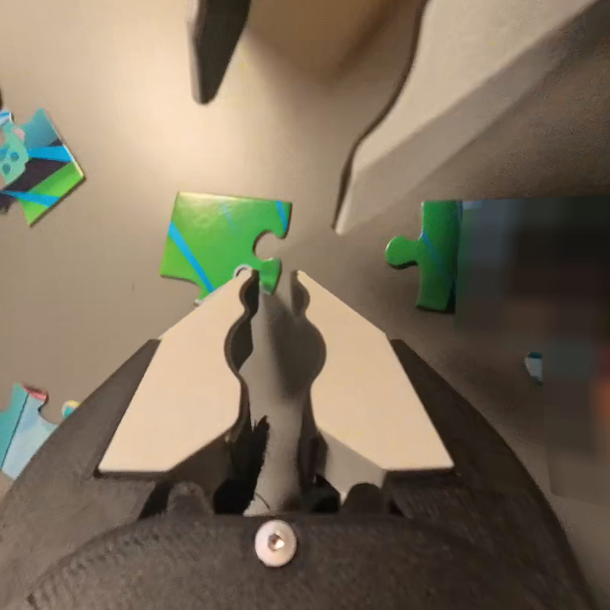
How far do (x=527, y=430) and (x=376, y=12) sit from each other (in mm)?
192

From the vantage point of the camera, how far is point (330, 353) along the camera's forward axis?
3.64 inches

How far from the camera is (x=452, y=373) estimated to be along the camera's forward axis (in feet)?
0.464

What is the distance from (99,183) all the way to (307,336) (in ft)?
0.456

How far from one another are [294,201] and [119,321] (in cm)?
10.5

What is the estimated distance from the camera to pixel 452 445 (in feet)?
0.231

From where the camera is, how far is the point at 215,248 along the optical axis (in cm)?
16.2

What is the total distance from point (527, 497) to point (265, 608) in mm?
48

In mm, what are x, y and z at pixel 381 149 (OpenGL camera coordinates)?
(15, 31, -69)

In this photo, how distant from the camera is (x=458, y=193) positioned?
14.9cm

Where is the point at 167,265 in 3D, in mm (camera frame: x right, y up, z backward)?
(-69, 20, -165)

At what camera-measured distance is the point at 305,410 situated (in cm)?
8.1

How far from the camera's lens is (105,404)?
0.238 ft

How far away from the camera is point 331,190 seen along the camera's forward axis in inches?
6.21

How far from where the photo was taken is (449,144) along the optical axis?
0.067m

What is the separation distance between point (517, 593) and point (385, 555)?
0.017 metres

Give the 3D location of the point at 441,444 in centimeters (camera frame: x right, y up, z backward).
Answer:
(2.7, -2.8, -7.0)
